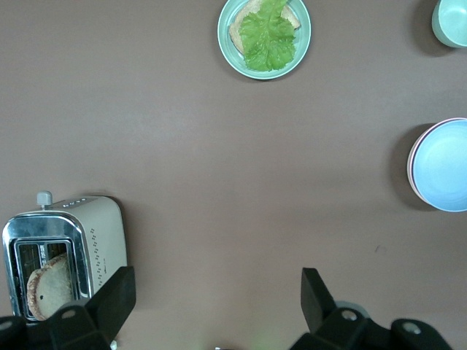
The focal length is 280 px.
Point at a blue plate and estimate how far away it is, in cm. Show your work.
Position in the image: (440, 158)
Opposite edges: (439, 125), (439, 208)
Apparent size = 208 - 125 = 83 px
Real size: about 18.2 cm
Distance = focal length * real size / apparent size = 280 * 18.2 / 83 = 61.4 cm
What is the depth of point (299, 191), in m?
0.655
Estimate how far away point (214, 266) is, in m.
0.680
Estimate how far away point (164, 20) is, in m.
0.618
